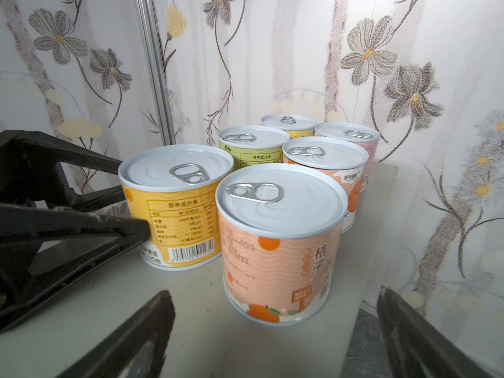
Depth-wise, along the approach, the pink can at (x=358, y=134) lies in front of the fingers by 0.183 m.
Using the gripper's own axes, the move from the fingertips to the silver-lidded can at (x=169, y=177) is 0.066 m to the left, 0.028 m up and 0.062 m forward.
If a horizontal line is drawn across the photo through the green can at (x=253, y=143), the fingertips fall below it.
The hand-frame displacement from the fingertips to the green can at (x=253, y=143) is 0.018 m to the left, 0.025 m up and 0.139 m forward.
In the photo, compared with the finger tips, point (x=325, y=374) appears lower.
